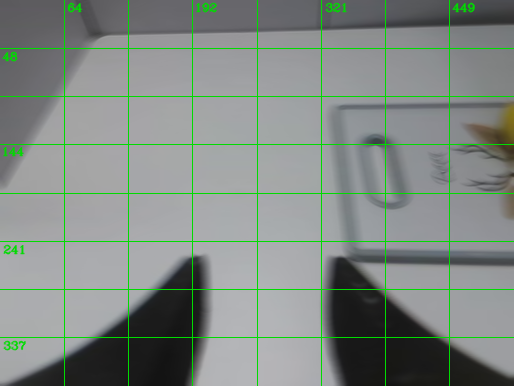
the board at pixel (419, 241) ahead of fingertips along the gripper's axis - 24.3 cm
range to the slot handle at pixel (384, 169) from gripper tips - 36.9 cm
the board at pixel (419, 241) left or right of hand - right
